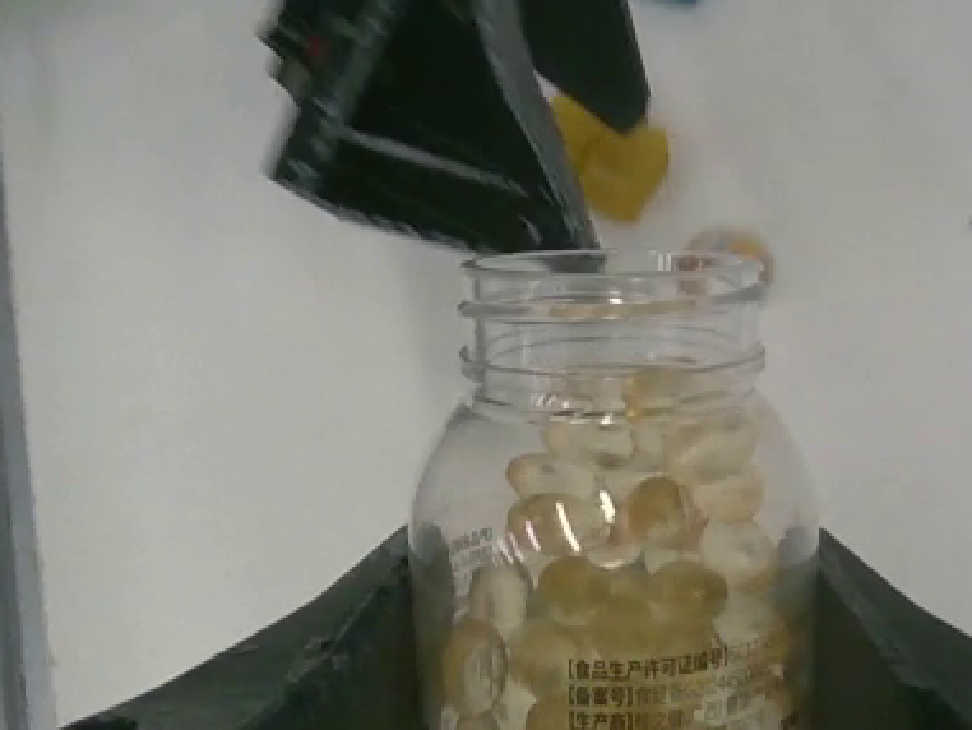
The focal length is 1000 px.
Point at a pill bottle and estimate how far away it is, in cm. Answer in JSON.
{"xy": [616, 519], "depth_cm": 10.4}
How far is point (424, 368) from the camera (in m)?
0.411
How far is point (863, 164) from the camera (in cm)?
45.3
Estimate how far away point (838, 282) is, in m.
0.429
